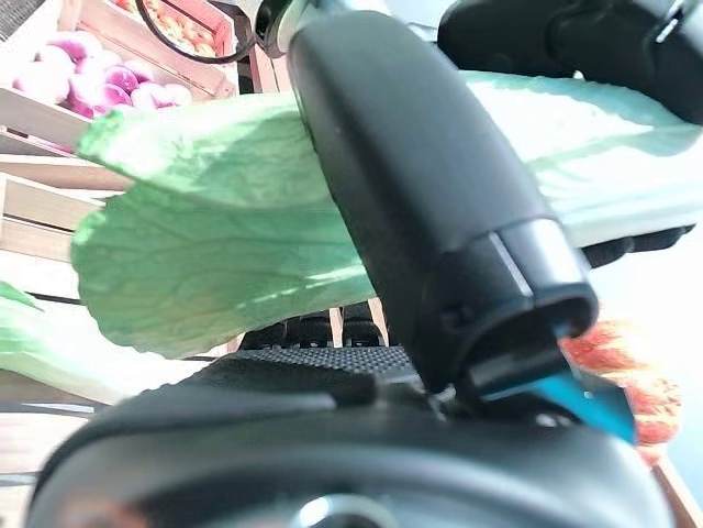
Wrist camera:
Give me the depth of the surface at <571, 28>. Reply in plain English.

Looking through the camera, the surface at <571, 28> is about 12.4 cm away.

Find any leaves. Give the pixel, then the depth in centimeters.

<221, 243>, 10.3 cm

